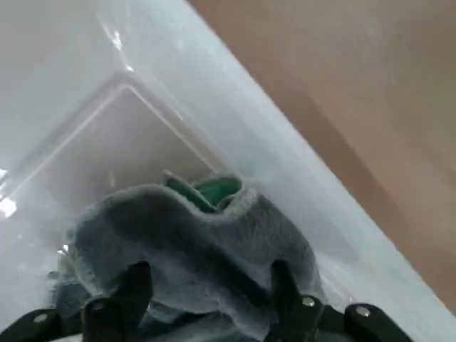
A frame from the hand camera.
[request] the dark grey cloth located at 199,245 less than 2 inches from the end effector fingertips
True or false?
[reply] true
